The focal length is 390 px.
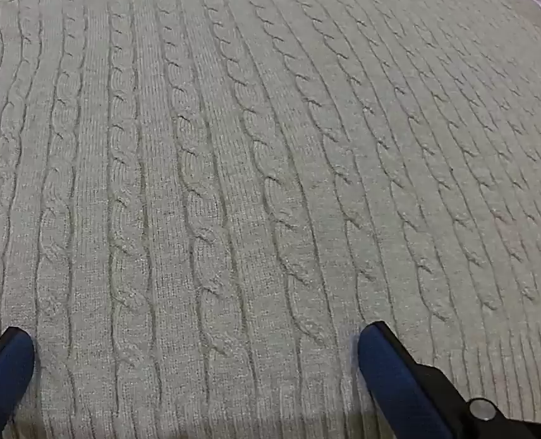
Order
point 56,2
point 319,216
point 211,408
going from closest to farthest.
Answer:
1. point 211,408
2. point 319,216
3. point 56,2

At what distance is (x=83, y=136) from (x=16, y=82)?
0.056 m

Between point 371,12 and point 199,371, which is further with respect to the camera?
point 371,12

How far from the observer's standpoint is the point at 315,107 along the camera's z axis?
15.7 centimetres

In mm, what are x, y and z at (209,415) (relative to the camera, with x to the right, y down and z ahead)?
(-14, 51, 93)

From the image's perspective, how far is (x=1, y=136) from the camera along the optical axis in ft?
0.413

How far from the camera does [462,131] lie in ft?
0.550

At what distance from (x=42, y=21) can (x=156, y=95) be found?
0.105 metres

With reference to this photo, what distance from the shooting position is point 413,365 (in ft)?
0.287

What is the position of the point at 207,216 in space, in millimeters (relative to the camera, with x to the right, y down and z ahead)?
(-20, -1, 122)

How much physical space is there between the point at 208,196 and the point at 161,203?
1.6 centimetres

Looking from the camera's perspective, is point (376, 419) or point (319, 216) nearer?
point (376, 419)

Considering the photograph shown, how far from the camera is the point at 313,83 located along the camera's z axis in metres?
0.167

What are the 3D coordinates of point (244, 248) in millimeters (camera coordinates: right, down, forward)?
(-8, 9, 119)

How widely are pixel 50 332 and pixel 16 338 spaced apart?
0.013 m

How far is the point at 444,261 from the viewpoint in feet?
0.418

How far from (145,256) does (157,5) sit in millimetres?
156

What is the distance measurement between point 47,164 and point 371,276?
0.118m

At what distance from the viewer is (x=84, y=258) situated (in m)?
0.108

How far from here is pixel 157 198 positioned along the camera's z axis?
0.403ft

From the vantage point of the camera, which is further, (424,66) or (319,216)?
(424,66)

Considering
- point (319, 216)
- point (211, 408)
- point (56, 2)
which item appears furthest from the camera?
point (56, 2)

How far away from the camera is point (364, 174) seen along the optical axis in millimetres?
142
